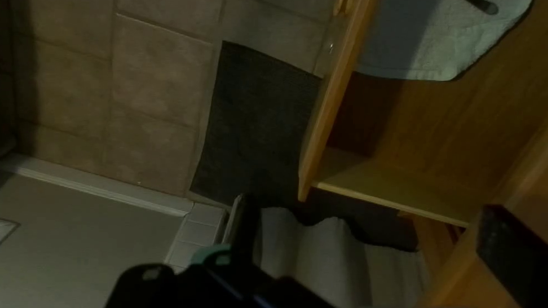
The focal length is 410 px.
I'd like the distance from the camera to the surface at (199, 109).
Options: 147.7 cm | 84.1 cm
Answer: 147.7 cm
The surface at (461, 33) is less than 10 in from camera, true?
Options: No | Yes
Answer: No
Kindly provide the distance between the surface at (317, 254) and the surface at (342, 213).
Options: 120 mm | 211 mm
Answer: 211 mm
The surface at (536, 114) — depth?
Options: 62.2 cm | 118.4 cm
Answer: 62.2 cm
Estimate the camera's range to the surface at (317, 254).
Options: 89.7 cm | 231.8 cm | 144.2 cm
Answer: 144.2 cm
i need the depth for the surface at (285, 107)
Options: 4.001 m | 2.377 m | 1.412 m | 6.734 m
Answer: 1.412 m
